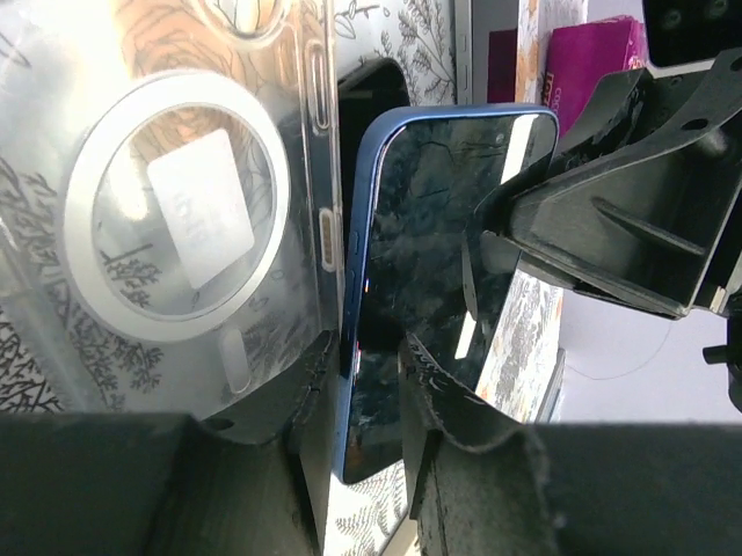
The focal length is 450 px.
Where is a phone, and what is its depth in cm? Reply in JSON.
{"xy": [431, 162], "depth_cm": 12.1}
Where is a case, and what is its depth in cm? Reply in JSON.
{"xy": [171, 271], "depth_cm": 10.3}
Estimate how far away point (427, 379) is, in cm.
9.9
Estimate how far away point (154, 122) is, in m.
0.093
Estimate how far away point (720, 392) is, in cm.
67.6
